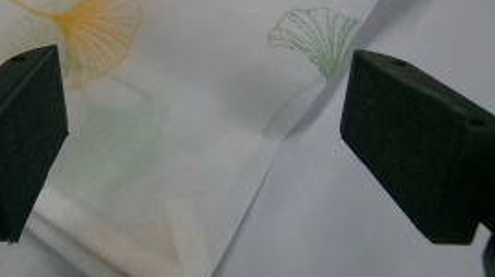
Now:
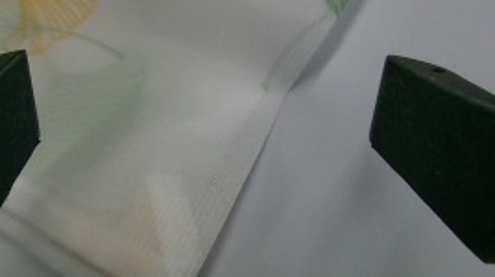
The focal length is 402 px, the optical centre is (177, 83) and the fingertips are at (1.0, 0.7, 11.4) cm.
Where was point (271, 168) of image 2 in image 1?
[268, 202]
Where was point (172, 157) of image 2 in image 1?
[187, 185]
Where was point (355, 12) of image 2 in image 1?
[342, 79]
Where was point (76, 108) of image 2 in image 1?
[107, 136]
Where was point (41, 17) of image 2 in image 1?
[82, 58]
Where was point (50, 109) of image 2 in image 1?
[85, 137]
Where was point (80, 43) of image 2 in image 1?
[113, 83]
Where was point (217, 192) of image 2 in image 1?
[223, 218]
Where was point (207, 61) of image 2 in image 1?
[218, 107]
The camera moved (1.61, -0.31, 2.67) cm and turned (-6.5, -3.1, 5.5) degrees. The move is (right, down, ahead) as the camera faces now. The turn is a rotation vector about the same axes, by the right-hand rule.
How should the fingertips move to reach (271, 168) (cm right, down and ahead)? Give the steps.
Same point in image 1: (268, 202)
Lens distortion: small
With the camera's turn undone = (268, 202) rotated by (6.5, 3.1, -5.5) degrees = (297, 145)
Disparity in x = 297 - 271 = 26 px
Pixels from centre = 297 - 177 = 120 px
Depth = (focal length * move right - pixels from centre * move ahead) / disparity = (402 * 1.61 - 120 * 2.67) / 26 = (647.22 - 320.4) / 26 = 326.82 / 26 = 12.6 cm
Right of the camera = (x - centre x) * depth / focal length = (271 - 177) * 12.6 / 402 = 2.9 cm
Down from the camera = (y - centre y) * depth / focal length = (168 - 83) * 12.6 / 402 = 2.7 cm
From the fingertips = (right, down, depth) - fingertips = (2.9, 2.7, 12.6) - (1.0, 0.7, 11.4) = (1.9, 2.0, 1.2) cm
Would closing now pinch that exact spot? no
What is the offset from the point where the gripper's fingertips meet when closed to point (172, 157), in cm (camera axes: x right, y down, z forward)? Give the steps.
Same point in image 1: (187, 185)
Lens distortion: small
With the camera's turn undone = (187, 185) rotated by (6.5, 3.1, -5.5) degrees = (216, 136)
Disparity in x = 216 - 172 = 44 px
Pixels from centre = 216 - 177 = 39 px
Depth = (focal length * move right - pixels from centre * move ahead) / disparity = (402 * 1.61 - 39 * 2.67) / 44 = (647.22 - 104.13) / 44 = 543.09 / 44 = 12.3 cm
Right of the camera = (x - centre x) * depth / focal length = (172 - 177) * 12.3 / 402 = -0.2 cm
Down from the camera = (y - centre y) * depth / focal length = (157 - 83) * 12.3 / 402 = 2.3 cm
From the fingertips = (right, down, depth) - fingertips = (-0.2, 2.3, 12.3) - (1.0, 0.7, 11.4) = (-1.2, 1.6, 0.9) cm
Would closing now pinch that exact spot? maybe
